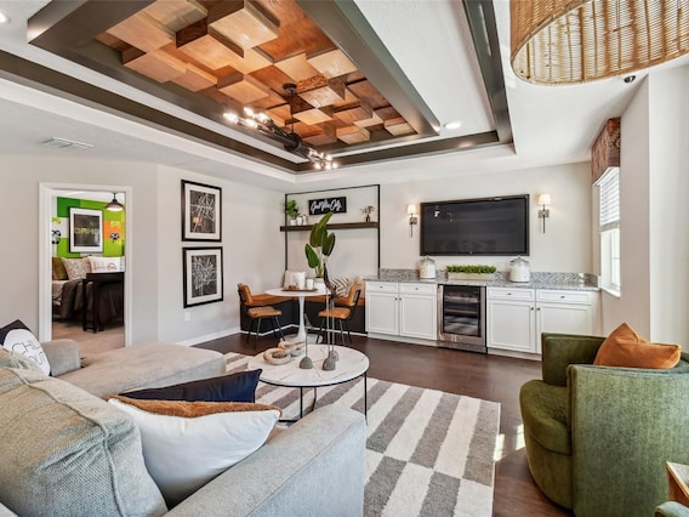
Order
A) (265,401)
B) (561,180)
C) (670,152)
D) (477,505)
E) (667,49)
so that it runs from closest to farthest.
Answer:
(667,49)
(477,505)
(670,152)
(265,401)
(561,180)

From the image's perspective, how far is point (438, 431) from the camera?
2.45 meters

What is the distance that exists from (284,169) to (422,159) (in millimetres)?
2085

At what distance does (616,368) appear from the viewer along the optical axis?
162 centimetres

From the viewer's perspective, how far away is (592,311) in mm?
3827

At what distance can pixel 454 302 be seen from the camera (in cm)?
459

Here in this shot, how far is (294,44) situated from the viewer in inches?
92.6

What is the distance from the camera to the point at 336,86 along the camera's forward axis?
2833 mm

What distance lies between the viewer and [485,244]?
4822mm

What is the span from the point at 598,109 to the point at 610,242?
1695 millimetres

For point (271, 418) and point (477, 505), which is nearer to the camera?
point (271, 418)

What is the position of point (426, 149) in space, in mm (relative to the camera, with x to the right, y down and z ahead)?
(1042, -1391, 4333)

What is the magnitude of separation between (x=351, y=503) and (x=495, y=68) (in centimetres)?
274

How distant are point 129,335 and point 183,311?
700 mm

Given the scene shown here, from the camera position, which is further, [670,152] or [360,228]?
[360,228]

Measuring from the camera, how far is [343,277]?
19.6 feet

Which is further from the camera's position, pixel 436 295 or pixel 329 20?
pixel 436 295

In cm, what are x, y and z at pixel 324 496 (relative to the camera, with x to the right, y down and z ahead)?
(-7, 78, 111)

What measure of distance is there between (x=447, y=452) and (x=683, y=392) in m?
1.27

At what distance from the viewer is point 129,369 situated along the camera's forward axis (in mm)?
2225

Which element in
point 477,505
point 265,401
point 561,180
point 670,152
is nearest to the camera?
point 477,505

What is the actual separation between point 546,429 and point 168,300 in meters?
4.33

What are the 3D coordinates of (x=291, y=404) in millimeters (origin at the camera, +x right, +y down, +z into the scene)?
(-451, 1238, 2856)
